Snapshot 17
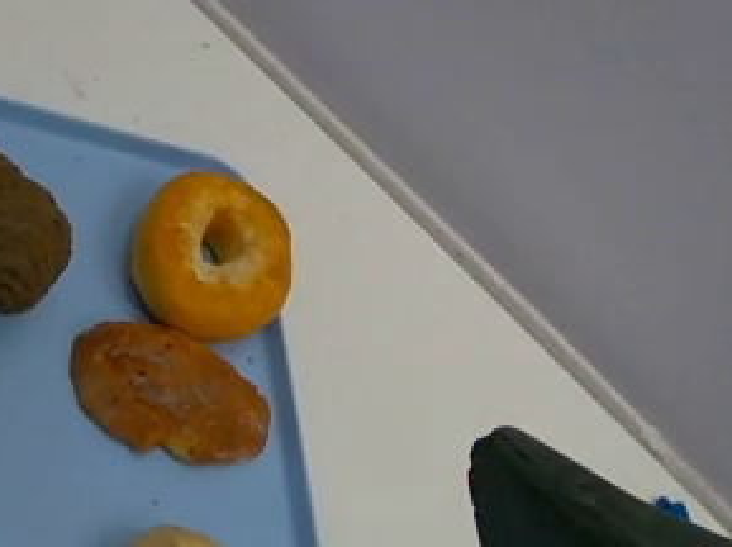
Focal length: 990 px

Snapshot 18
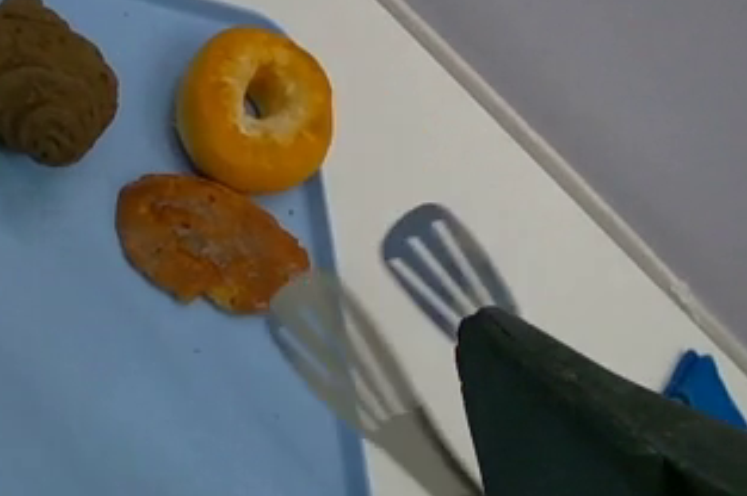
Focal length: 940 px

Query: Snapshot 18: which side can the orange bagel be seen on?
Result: left
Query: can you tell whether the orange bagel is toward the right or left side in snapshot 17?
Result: left
